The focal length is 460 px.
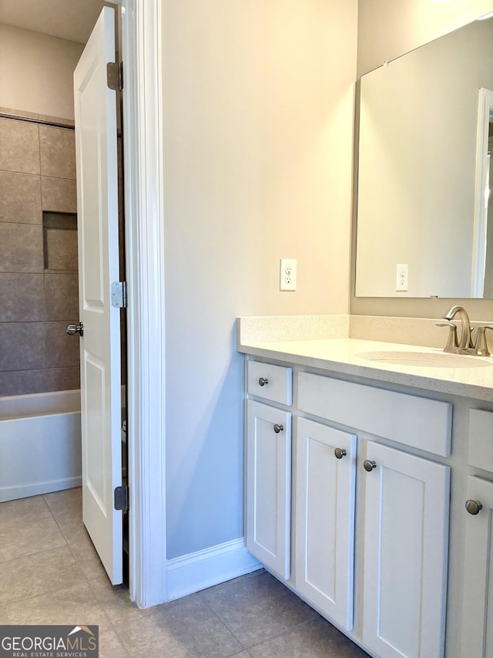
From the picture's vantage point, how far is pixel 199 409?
5.30 feet

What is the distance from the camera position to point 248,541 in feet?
5.52

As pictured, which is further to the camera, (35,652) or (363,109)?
(363,109)

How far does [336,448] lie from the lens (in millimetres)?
1257

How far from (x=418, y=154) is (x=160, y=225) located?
98cm

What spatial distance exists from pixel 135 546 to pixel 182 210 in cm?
112

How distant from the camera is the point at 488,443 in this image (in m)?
0.90

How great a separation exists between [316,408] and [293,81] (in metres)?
1.22

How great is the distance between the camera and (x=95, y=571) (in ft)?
5.67

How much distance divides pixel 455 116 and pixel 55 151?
7.86 ft

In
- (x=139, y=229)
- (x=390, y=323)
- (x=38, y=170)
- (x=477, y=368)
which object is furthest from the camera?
(x=38, y=170)

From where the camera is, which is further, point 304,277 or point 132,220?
point 304,277

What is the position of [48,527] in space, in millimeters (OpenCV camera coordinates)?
(-885, 887, 2064)

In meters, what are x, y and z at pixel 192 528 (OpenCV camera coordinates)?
(-0.19, 0.70, 1.62)

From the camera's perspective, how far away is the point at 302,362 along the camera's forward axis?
1.35 meters

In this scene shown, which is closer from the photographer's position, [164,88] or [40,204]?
[164,88]

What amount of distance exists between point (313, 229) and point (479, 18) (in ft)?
2.74

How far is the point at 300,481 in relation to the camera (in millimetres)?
1402

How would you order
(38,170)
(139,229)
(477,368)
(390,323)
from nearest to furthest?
1. (477,368)
2. (139,229)
3. (390,323)
4. (38,170)

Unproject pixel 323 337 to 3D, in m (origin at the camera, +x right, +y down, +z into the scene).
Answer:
(0.31, 0.03, 1.86)

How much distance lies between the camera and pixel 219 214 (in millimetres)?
1598

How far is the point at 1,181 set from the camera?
280 cm

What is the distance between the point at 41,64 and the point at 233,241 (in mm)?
2174
